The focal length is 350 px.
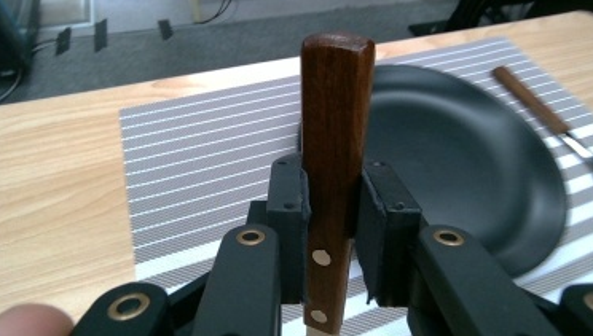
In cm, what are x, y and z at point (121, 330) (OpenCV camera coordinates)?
(-2.7, 2.5, 5.3)

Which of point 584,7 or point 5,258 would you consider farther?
point 584,7

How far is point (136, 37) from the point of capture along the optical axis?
1.444 m

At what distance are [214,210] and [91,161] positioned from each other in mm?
112

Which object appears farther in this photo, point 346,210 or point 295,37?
point 295,37

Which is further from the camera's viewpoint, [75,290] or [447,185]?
[447,185]

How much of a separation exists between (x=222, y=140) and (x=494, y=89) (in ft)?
0.950

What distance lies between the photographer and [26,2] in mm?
1281

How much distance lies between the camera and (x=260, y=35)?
1.513 meters

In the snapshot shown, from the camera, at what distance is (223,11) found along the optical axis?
1.596 meters

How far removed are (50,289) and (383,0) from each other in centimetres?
190.4

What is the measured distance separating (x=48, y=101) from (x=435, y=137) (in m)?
0.354

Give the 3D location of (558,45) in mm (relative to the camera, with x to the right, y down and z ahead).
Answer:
(328, -153, 425)

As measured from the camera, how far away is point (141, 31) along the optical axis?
4.824 ft

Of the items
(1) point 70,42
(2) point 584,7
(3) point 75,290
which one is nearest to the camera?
(3) point 75,290

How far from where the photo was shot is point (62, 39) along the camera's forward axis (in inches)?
54.91

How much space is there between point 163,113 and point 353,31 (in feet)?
4.752

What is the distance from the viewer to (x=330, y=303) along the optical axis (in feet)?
0.383

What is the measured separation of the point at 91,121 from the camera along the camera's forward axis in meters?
0.304

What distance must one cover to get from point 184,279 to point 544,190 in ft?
0.911

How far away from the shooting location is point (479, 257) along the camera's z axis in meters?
0.064

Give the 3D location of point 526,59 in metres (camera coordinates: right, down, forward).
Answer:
(0.272, -0.128, 0.402)

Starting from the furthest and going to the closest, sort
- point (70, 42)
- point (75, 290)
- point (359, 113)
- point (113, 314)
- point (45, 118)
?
point (70, 42) > point (45, 118) > point (75, 290) > point (359, 113) > point (113, 314)
